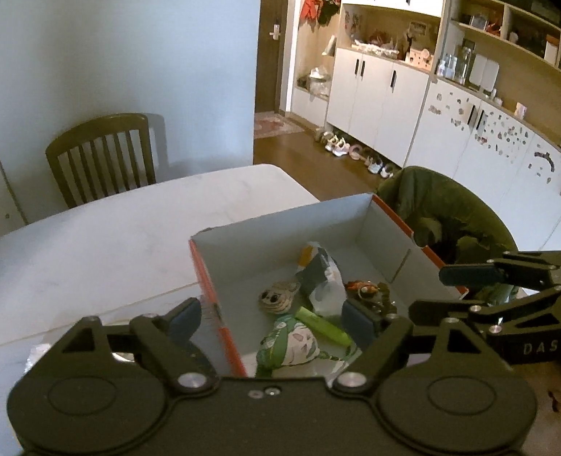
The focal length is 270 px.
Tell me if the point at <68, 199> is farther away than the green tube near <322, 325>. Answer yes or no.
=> yes
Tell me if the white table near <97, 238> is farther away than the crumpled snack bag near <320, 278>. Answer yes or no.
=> yes
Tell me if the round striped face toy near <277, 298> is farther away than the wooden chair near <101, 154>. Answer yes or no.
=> no
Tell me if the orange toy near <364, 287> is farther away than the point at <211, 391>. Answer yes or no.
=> yes
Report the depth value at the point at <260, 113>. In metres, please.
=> ~2.977 m
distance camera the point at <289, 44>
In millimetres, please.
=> ~2454 mm
